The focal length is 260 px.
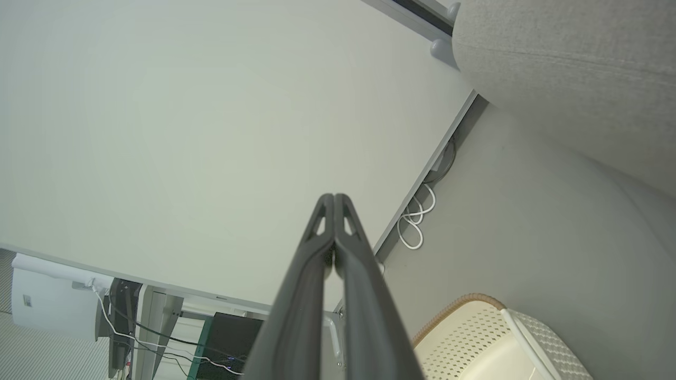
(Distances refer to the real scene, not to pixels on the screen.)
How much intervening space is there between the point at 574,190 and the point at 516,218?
117mm

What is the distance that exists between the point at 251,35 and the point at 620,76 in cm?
59.3

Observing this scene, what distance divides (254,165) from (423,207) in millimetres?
530

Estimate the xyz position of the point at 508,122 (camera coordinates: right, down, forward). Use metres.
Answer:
(0.427, -0.164, 0.632)

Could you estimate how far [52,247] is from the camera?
71.8 cm

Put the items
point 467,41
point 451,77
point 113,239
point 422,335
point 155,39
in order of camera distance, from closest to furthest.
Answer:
point 467,41, point 422,335, point 155,39, point 451,77, point 113,239

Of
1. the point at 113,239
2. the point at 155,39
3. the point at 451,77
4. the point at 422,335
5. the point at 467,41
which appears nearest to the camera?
the point at 467,41

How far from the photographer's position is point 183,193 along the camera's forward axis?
69.7cm

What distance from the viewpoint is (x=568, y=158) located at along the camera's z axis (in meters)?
0.476

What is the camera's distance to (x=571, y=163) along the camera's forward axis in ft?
1.535

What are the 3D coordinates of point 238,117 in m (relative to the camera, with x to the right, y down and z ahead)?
(-0.235, -0.170, 0.622)

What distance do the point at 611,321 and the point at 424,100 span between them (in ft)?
1.812

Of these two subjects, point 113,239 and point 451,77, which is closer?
point 451,77

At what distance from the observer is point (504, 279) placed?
51.9 centimetres

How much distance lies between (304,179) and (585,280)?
0.611 m

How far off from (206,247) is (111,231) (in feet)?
0.854

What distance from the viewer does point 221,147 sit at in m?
0.651

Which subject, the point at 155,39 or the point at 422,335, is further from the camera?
the point at 155,39

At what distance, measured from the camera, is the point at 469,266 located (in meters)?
0.604

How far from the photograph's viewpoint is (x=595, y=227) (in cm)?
40.3

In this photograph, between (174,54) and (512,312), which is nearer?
(512,312)

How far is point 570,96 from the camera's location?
203 millimetres

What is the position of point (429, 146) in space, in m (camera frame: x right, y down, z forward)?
(0.262, -0.117, 0.725)
